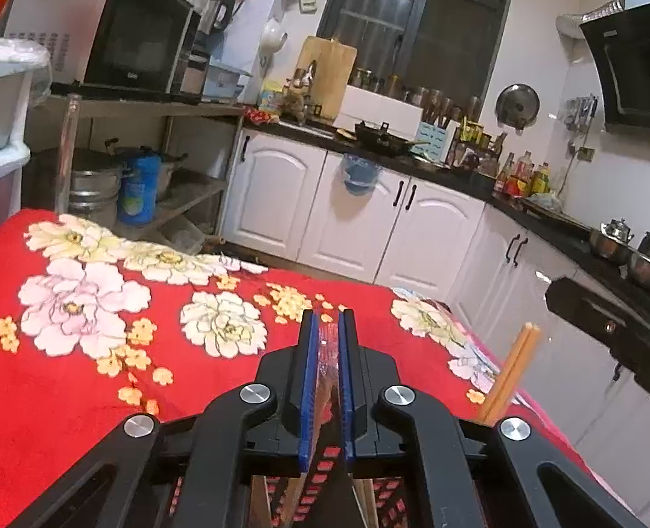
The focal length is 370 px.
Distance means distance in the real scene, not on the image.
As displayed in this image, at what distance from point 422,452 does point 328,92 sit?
7.267 ft

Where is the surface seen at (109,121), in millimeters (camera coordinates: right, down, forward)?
(-798, -508, 1132)

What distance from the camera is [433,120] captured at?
82.03 inches

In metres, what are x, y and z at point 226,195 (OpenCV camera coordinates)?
(-0.483, -0.328, 1.751)

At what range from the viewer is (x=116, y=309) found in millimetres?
377

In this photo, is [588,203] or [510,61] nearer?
[588,203]

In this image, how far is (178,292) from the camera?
440 mm

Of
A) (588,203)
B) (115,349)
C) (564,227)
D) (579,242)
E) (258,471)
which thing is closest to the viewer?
(258,471)

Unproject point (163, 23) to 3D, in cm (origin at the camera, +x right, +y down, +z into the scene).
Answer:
(-40.0, -57.9, 71.0)

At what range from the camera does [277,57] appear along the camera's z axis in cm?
195.9

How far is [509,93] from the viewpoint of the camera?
193.1 centimetres

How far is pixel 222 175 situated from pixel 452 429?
5.804 ft

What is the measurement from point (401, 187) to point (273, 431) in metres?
1.71

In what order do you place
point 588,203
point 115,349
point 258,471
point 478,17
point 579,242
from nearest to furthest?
1. point 258,471
2. point 115,349
3. point 579,242
4. point 588,203
5. point 478,17

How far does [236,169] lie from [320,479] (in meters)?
1.67

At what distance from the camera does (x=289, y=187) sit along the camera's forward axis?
1.73m

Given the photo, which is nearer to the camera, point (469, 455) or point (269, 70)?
point (469, 455)

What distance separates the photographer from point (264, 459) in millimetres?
65

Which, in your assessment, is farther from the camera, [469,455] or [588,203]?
[588,203]

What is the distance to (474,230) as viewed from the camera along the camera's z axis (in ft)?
5.75

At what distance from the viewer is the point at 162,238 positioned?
1232 mm

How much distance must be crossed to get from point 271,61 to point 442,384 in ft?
6.85

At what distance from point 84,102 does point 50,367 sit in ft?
1.64
